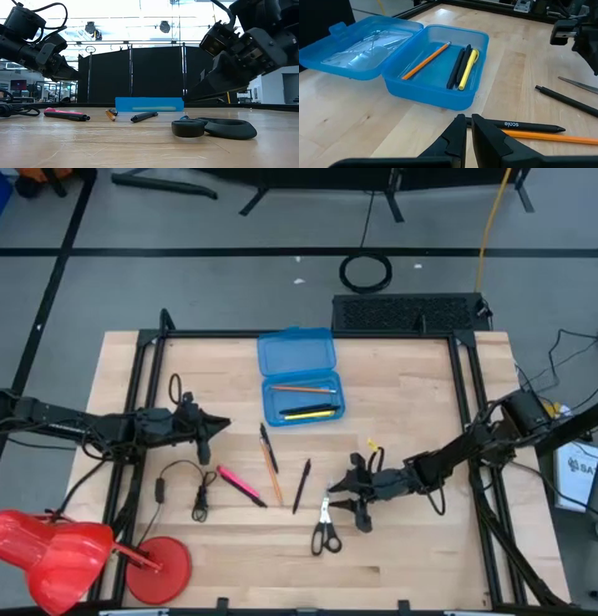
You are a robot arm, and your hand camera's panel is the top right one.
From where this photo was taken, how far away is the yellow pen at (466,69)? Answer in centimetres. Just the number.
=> 28.5
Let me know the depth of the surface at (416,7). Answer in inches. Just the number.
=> 21.5
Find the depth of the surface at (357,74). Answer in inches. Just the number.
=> 9.7
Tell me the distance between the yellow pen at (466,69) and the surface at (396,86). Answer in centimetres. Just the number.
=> 11.7
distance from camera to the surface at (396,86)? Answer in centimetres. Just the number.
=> 23.4
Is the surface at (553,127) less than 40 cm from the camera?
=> Yes.
